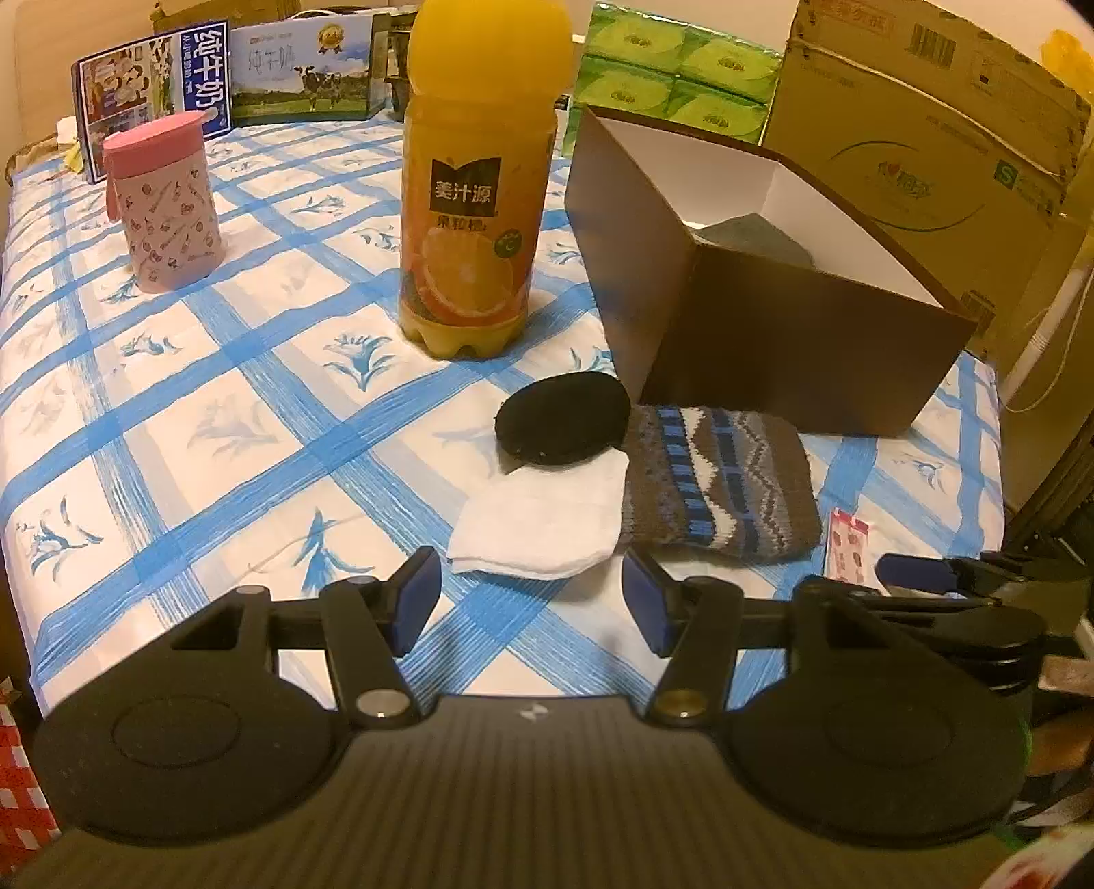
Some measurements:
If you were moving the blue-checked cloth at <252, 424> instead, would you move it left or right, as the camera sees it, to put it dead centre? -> Right.
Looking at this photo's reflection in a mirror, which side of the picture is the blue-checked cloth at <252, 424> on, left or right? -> Right.
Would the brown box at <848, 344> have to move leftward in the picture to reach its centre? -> Yes.
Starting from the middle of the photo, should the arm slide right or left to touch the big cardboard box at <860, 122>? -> Right.
